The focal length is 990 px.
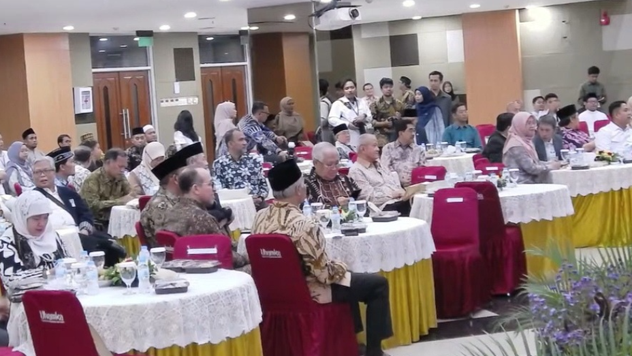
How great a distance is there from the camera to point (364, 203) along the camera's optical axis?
696cm

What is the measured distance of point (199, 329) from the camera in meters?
4.77

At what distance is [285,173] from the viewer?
5.77 metres

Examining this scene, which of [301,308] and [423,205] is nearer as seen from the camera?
[301,308]

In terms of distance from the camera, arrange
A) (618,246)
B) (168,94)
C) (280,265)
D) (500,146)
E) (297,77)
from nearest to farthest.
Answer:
1. (618,246)
2. (280,265)
3. (500,146)
4. (297,77)
5. (168,94)

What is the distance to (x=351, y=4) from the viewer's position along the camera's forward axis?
51.5 feet

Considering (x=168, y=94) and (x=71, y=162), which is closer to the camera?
(x=71, y=162)

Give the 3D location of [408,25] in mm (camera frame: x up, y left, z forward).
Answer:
(3102, -1876, 20111)

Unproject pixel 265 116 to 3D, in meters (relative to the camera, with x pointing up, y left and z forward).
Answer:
(0.82, 0.66, 13.09)

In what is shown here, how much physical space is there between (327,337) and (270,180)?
996mm

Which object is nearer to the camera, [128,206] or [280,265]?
[280,265]

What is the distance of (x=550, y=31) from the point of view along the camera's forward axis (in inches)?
747

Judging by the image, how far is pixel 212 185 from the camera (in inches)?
263

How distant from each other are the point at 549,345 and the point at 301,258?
8.83 feet

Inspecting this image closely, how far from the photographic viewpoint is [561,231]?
8.44m

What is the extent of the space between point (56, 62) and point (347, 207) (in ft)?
35.2

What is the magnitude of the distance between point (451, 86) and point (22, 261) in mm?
15217

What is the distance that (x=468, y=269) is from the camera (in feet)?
23.8

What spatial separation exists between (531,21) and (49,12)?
31.8ft

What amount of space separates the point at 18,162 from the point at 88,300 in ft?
22.1

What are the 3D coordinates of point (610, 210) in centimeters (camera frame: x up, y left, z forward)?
(-33, -295, 993)

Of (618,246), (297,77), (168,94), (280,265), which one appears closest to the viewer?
(618,246)

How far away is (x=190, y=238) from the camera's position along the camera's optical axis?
5.81 m
